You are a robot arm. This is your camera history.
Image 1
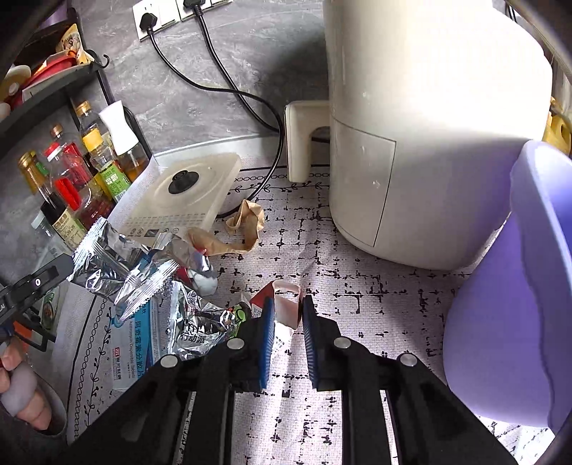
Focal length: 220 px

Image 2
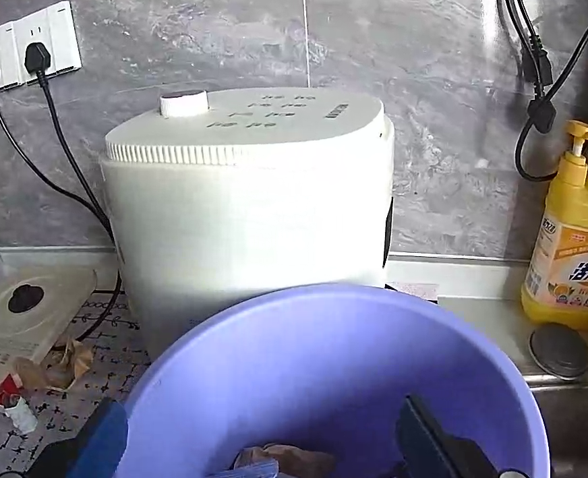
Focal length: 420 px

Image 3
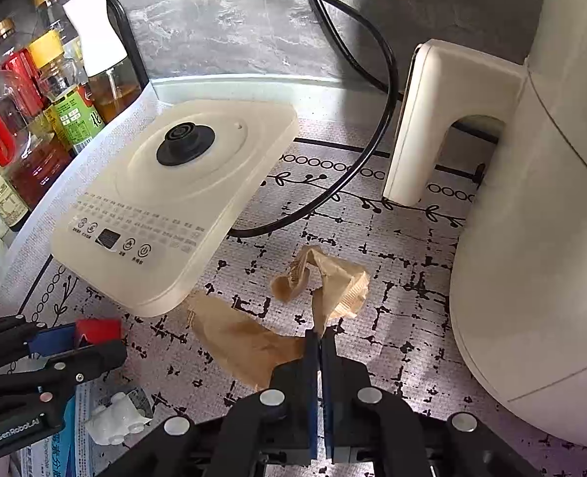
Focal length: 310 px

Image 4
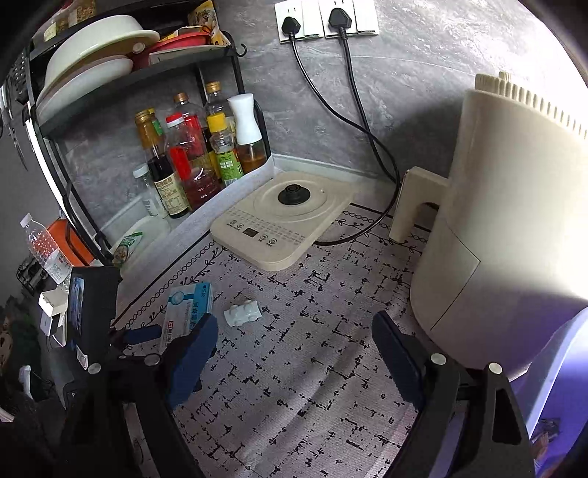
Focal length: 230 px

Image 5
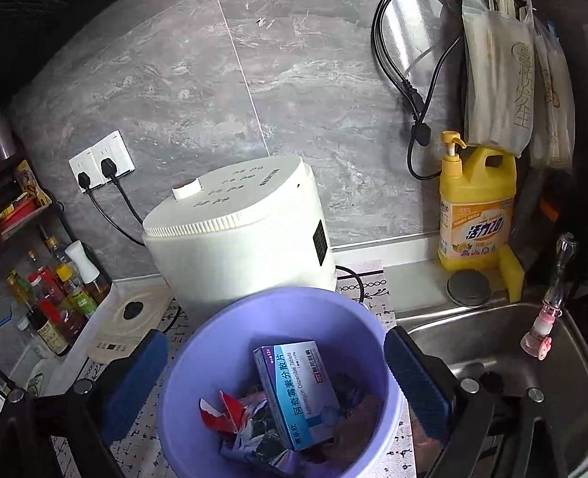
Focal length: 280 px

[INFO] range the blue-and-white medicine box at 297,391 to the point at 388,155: 36.8 centimeters
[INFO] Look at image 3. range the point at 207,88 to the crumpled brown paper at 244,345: 28.6 centimeters
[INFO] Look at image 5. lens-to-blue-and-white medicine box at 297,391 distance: 22.0 centimeters
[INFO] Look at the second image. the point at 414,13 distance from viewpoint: 36.2 centimeters
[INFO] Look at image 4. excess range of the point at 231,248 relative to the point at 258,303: 4.3 centimeters
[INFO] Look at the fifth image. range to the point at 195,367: 22.8 centimeters
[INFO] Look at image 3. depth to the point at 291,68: 26.5 centimeters
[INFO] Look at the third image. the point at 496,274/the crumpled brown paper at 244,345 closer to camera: The point at 496,274
